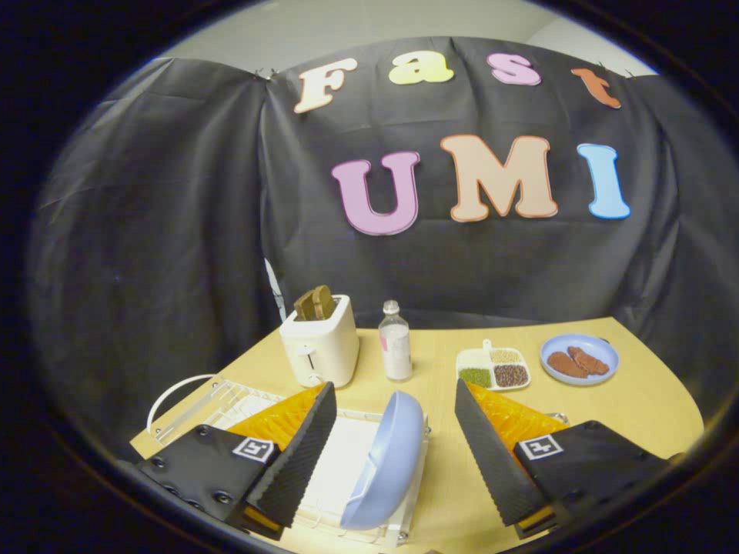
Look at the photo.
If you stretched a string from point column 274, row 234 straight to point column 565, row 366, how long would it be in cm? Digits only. 104.6
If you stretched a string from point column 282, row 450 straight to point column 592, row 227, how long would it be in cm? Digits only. 93.0
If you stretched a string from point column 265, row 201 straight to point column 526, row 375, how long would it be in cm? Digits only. 104.9
